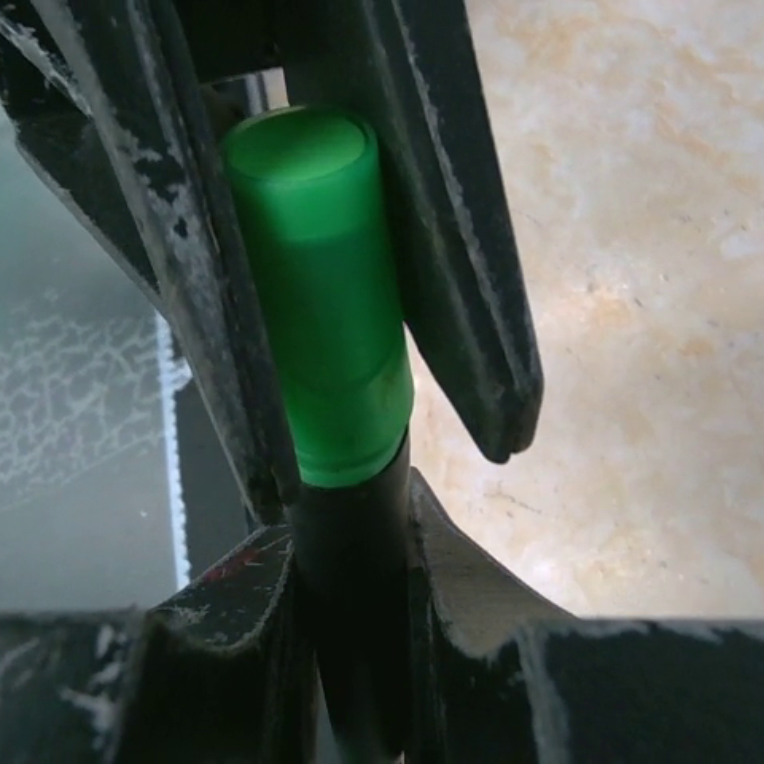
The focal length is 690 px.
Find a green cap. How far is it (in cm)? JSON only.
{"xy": [301, 152], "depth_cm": 6.2}
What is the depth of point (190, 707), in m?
0.04
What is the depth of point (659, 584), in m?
0.31
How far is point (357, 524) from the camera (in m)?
0.10
